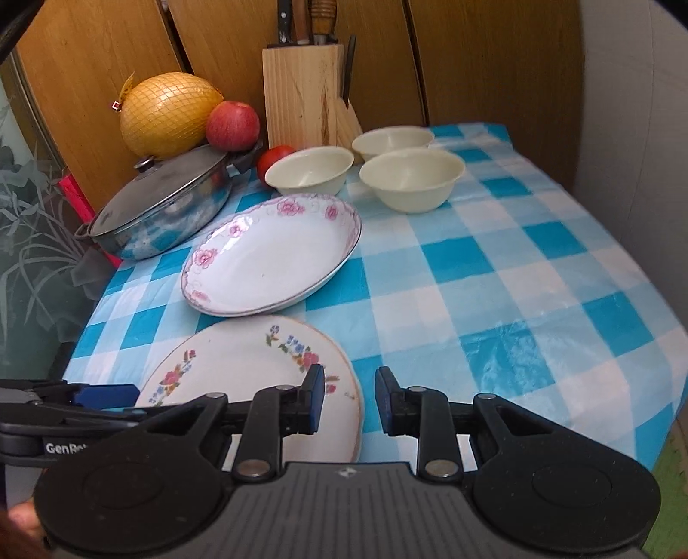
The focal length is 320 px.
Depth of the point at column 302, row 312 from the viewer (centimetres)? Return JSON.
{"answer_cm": 27}
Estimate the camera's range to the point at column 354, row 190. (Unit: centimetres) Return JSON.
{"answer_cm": 41}
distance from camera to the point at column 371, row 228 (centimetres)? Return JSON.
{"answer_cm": 34}
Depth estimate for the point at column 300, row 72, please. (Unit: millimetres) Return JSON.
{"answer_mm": 368}
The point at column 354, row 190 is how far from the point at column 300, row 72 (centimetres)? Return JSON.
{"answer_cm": 20}
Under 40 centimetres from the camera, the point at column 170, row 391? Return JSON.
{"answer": true}
